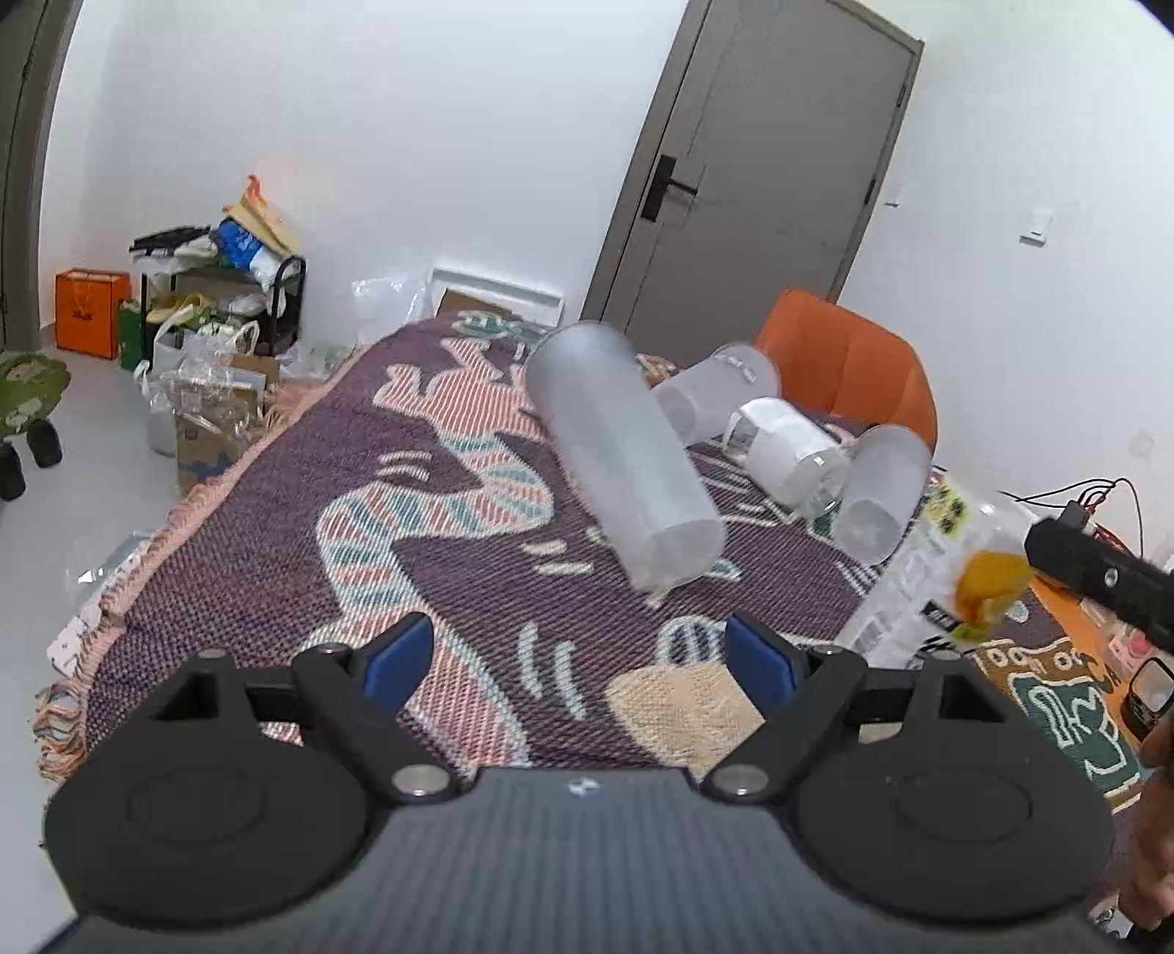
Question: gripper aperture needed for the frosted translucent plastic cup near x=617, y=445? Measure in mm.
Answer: 64 mm.

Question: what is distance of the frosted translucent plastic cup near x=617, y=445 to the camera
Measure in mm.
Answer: 300 mm.

